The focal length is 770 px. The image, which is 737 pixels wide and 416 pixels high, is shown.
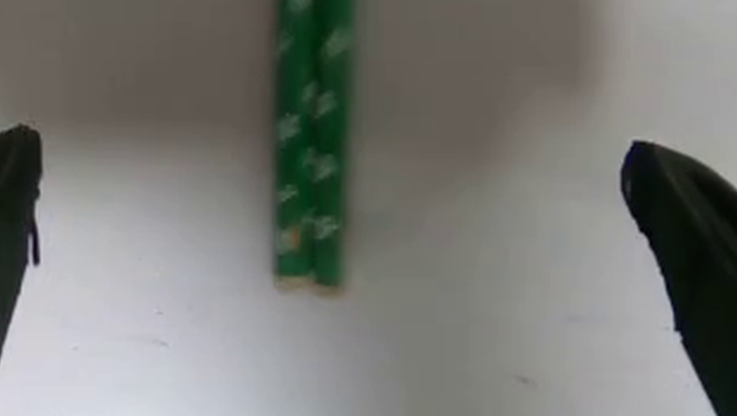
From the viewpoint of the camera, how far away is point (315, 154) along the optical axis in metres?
0.16

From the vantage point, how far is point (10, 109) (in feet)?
0.49

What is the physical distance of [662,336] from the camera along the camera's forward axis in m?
0.19

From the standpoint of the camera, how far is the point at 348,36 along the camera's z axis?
0.15 m

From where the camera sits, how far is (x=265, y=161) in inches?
6.54

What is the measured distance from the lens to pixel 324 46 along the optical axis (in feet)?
0.50

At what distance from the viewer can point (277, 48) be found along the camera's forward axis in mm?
155

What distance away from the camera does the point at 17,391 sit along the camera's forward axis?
6.64 inches
